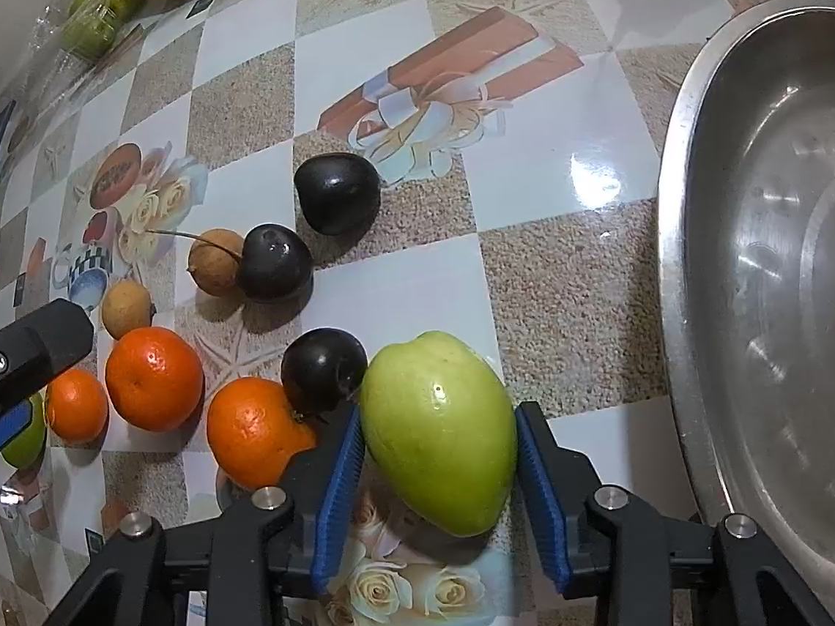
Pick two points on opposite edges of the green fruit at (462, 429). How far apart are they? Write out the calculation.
True size ≈ 3.6 cm
Endpoints: (375, 459), (513, 412)
Apparent size = √((513 − 375)² + (459 − 412)²) = 146 px
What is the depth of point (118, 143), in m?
0.214
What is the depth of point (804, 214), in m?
0.113
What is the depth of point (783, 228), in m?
0.114
